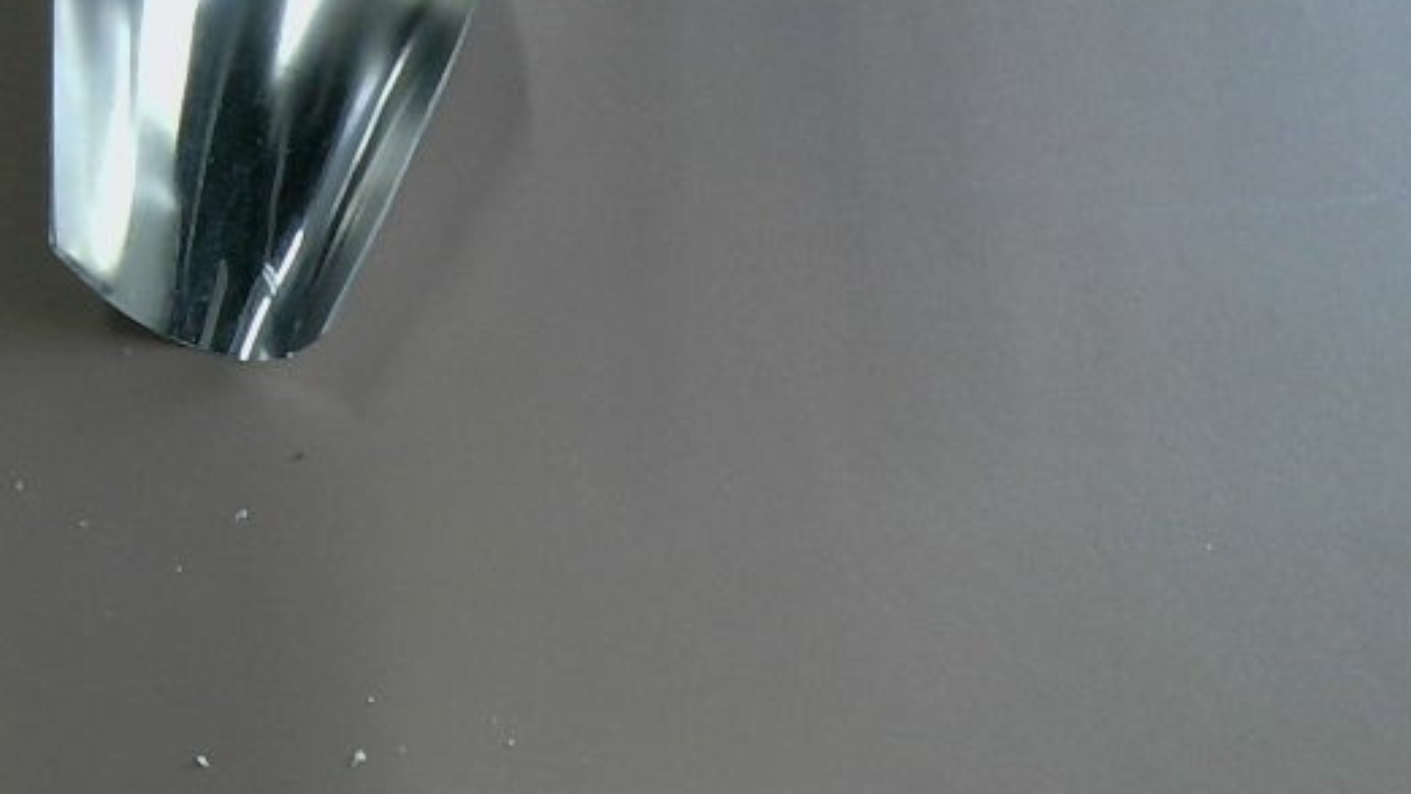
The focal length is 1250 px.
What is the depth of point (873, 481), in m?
0.319
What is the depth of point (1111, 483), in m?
0.320
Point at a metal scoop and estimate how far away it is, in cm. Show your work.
Pixel: (261, 82)
Endpoints: (50, 97), (440, 97)
Size in pixels = 440 − 50 = 390 px
True size ≈ 8.9 cm
Depth = focal length × true size / size in pixels = 1250 × 8.9 / 390 = 28.5 cm
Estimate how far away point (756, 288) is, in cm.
31.9
